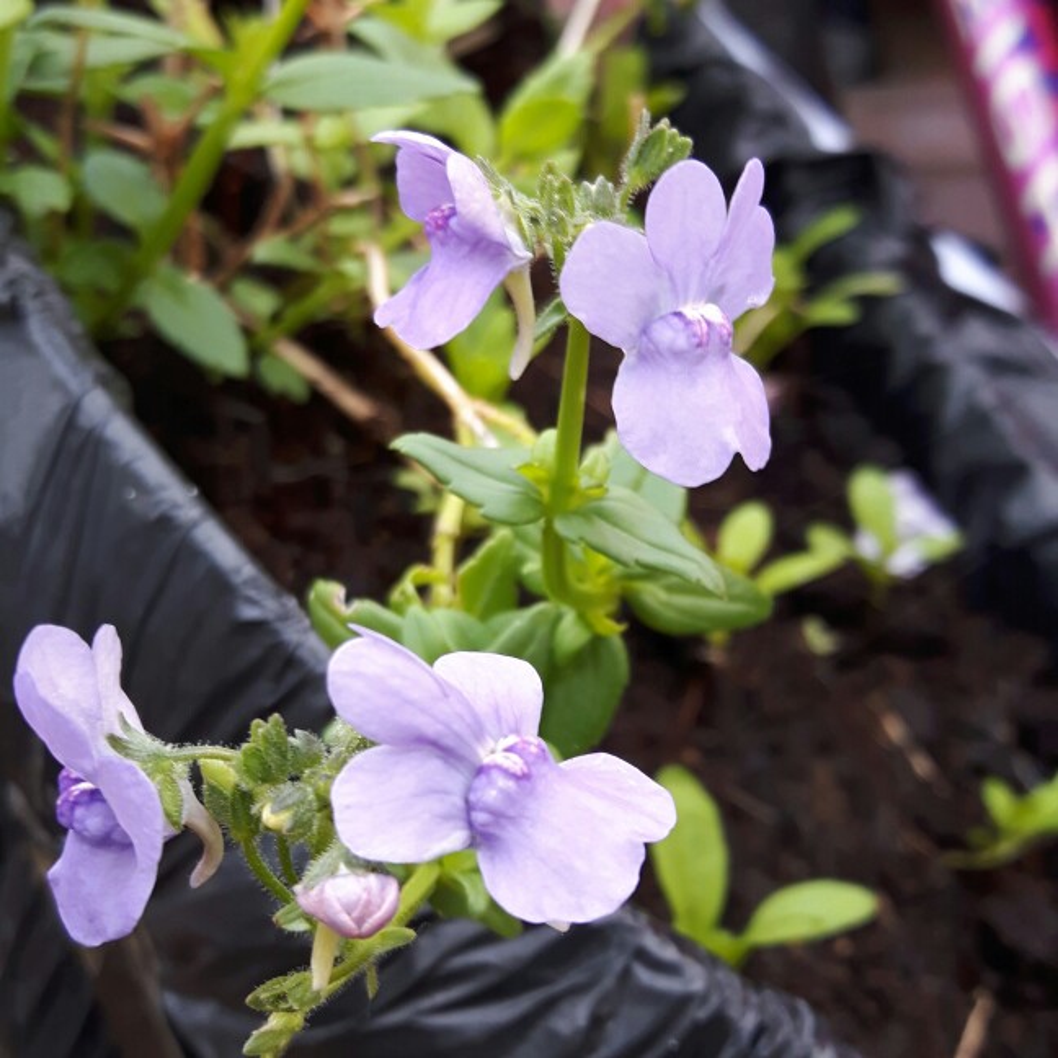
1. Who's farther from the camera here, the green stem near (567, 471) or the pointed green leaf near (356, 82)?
Between the green stem near (567, 471) and the pointed green leaf near (356, 82), the object deeper in the scene is the pointed green leaf.
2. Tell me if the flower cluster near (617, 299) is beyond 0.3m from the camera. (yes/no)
No.
